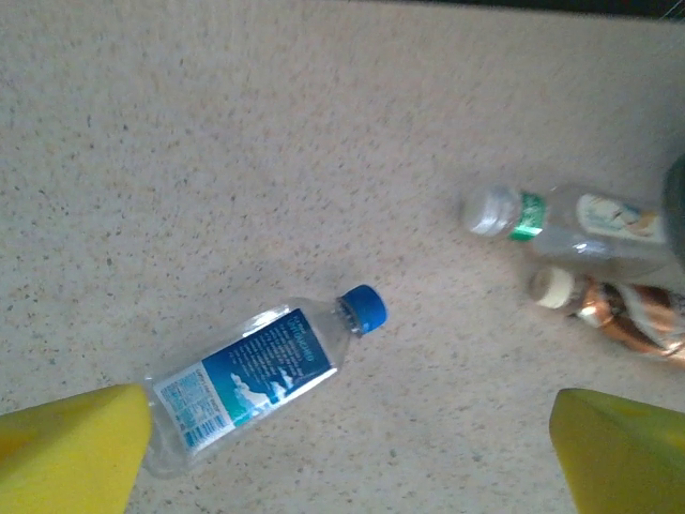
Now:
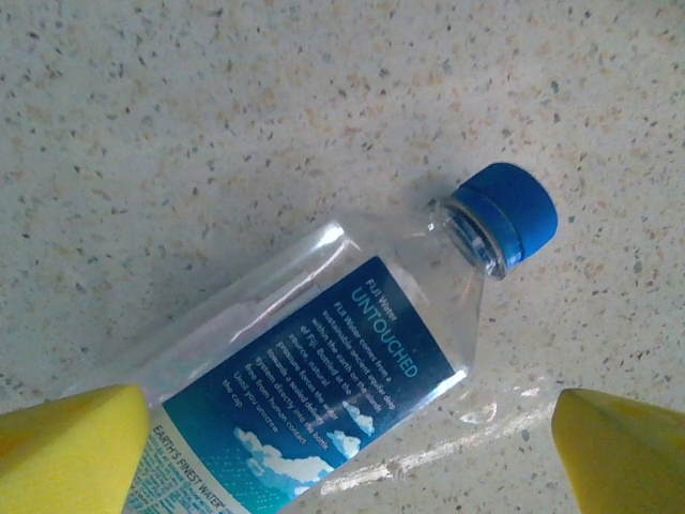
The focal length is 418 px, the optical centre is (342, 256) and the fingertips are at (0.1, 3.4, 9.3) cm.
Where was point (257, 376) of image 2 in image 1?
[244, 351]
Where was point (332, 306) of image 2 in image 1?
[279, 326]
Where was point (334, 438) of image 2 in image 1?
[273, 385]
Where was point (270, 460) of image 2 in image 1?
[244, 391]
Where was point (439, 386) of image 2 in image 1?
[324, 372]
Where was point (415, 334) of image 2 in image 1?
[315, 345]
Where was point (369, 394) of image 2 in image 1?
[290, 365]
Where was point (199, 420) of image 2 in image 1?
[216, 367]
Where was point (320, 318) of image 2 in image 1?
[273, 330]
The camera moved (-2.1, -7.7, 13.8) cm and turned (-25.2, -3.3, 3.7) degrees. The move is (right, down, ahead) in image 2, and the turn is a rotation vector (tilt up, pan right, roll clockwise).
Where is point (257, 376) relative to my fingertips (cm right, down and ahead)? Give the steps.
In image 1: (244, 351)
Lens distortion: small
Corrected for the turn = (244, 351) rotated by (25.2, 3.3, -3.7) degrees = (270, 170)
Shift in y = 170 - 376 = -206 px
Pixels from centre = 170 - 256 = -86 px
Depth = (focal length × move down - pixels from centre × move ahead) / shift = (418 × (-7.7) - (-86) × 13.8) / (-206) = (-3218.6 - (-1186.8)) / (-206) = -2031.8 / (-206) = 9.9 cm
Right of the camera = (x - centre x) × depth / focal length = (257 - 342) × 9.9 / 418 = -2.0 cm
Down from the camera = (y - centre y) × depth / focal length = (376 - 256) × 9.9 / 418 = 2.8 cm
From the fingertips = (right, down, depth) - fingertips = (-2.0, 2.8, 9.9) - (0.1, 3.4, 9.3) = (-2.1, -0.6, 0.6) cm
Between the fingers? maybe
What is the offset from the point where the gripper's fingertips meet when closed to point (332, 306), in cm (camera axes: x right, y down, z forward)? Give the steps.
In image 1: (279, 326)
Lens distortion: small
Corrected for the turn = (279, 326) rotated by (25.2, 3.3, -3.7) degrees = (301, 142)
Shift in y = 142 - 306 = -164 px
Pixels from centre = 142 - 256 = -114 px
Depth = (focal length × move down - pixels from centre × move ahead) / shift = (418 × (-7.7) - (-114) × 13.8) / (-164) = (-3218.6 - (-1573.2)) / (-164) = -1645.4 / (-164) = 10.0 cm
Right of the camera = (x - centre x) × depth / focal length = (332 - 342) × 10.0 / 418 = -0.2 cm
Down from the camera = (y - centre y) × depth / focal length = (306 - 256) × 10.0 / 418 = 1.2 cm
From the fingertips = (right, down, depth) - fingertips = (-0.2, 1.2, 10.0) - (0.1, 3.4, 9.3) = (-0.3, -2.2, 0.7) cm
Between the fingers? no
